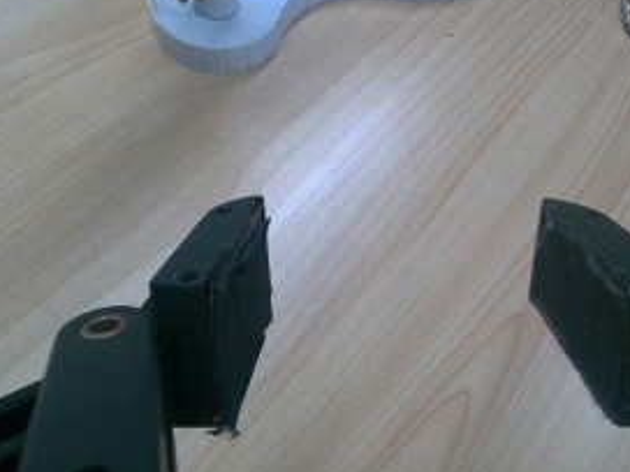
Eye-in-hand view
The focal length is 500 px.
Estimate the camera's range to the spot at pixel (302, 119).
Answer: The depth is 9.0 in.
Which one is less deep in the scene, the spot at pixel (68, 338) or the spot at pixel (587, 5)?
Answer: The spot at pixel (68, 338) sits closer.
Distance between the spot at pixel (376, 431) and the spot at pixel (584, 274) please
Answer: I get 4.6 in.
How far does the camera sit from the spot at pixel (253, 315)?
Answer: Somewhere near 3.9 in.
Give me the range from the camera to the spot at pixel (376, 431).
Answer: About 7.0 in from the camera.
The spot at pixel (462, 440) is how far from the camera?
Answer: Its depth is about 7.1 in.
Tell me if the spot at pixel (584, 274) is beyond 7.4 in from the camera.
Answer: no
